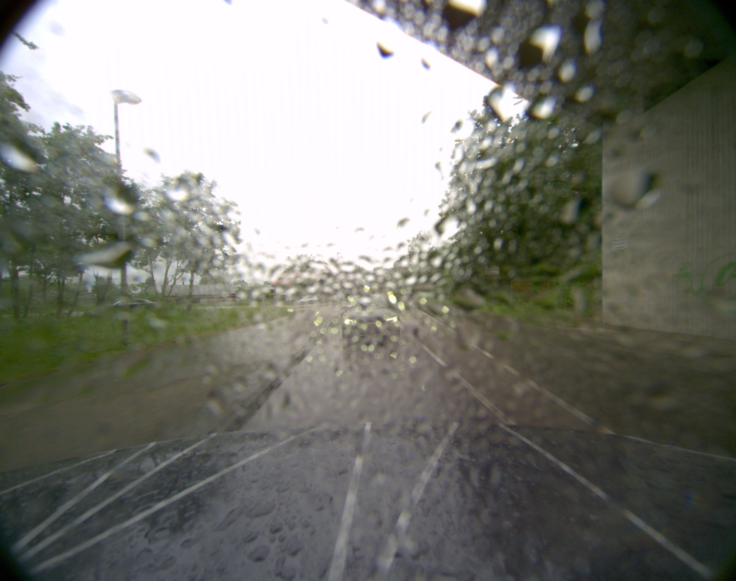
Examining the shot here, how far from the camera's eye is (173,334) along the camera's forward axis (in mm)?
8295

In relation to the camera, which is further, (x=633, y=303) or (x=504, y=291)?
(x=504, y=291)

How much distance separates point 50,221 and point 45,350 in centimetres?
876

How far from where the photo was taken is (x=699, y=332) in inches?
255

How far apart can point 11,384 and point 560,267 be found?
25.4m

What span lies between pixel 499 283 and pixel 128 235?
24.9 metres

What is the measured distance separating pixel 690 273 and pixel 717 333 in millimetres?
1560

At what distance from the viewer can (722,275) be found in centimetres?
601

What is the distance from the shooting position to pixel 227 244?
15.6m

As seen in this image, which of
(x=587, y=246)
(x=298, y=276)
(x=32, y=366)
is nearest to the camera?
(x=32, y=366)

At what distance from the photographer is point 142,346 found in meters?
7.03

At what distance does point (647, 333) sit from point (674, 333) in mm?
750

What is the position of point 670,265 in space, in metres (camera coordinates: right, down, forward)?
(8.28, -0.77, 7.11)

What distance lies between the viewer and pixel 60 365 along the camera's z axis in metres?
5.11

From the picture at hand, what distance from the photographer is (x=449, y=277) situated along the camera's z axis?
2867 centimetres

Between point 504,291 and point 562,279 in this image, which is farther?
point 504,291

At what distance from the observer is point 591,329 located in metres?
8.81

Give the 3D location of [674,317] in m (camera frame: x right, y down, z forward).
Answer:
(8.31, 0.65, 7.04)

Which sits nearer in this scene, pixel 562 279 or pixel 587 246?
pixel 562 279

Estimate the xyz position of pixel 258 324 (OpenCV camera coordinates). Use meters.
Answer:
(-5.47, 1.51, 12.75)

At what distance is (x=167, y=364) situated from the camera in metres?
5.82

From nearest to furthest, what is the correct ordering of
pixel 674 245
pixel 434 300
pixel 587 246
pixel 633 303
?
pixel 674 245, pixel 633 303, pixel 587 246, pixel 434 300

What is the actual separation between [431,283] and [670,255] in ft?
99.0
